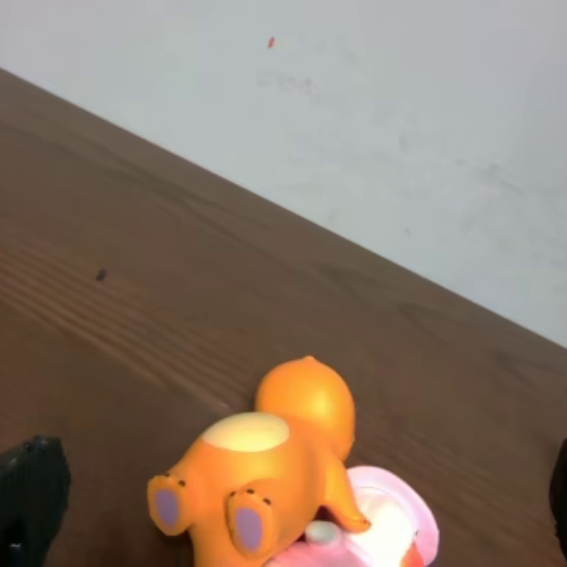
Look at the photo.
- Would moving right or moving left take the gripper away from the orange toy at [254, 479]?
- right
- Which horizontal direction in the frame leads the pink-white toy at [397, 544] to the orange toy at [254, 479]?
- left
- Will the fingertips stop short of the orange toy at [254, 479] if the gripper is pushed forward 5 cm?
- yep
